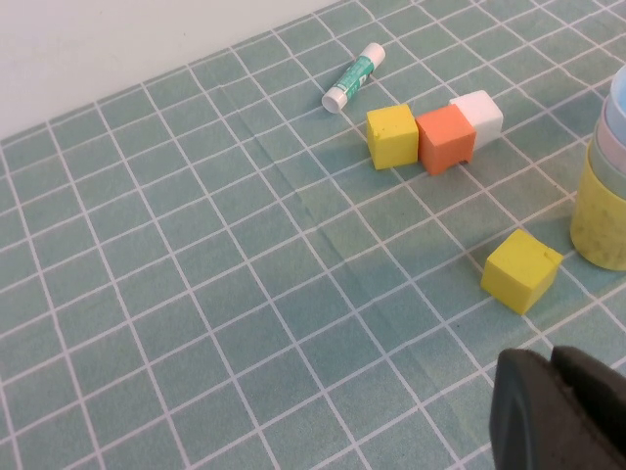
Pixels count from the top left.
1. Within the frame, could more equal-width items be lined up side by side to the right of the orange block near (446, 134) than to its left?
No
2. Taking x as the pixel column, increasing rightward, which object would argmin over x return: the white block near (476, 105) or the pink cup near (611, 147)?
The white block
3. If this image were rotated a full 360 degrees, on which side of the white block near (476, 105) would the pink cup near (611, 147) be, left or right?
Right
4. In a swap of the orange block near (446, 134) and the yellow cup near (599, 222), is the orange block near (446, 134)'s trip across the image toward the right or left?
Right
